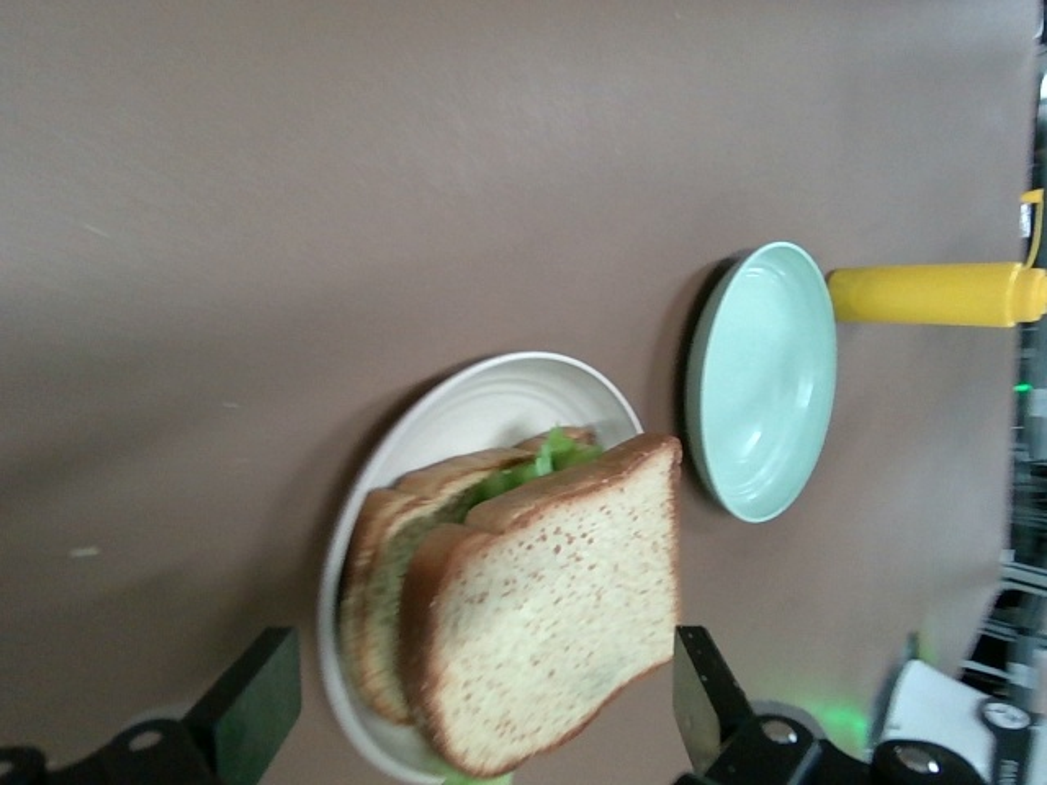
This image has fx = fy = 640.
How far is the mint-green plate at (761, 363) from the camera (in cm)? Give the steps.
Physical size ≈ 19.5 cm
Edge pixels: (754, 522), (766, 246)
Size in pixels = √((766 - 754)² + (522 - 246)²) = 276 px
Distance = focal length × physical size / size in pixels = 640 × 19.5 / 276 = 45.2 cm
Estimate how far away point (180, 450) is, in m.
0.21
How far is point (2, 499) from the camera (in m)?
0.18
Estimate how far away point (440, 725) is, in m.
0.23
